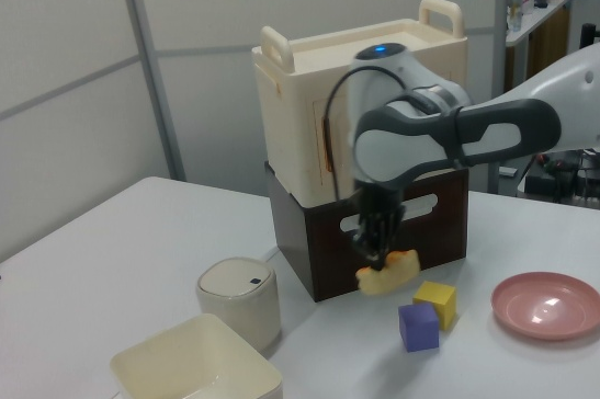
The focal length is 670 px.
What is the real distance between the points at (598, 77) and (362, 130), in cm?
27.1
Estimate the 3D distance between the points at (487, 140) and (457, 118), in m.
0.041
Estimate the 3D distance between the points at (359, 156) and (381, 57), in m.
0.139
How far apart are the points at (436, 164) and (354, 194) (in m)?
0.245
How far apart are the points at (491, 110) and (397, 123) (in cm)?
11.5
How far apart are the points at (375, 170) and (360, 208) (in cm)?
19.2
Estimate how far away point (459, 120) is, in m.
0.731
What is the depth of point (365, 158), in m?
0.810
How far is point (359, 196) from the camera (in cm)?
98.9
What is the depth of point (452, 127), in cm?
73.8
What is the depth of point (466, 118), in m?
0.726
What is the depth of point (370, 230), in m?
1.013
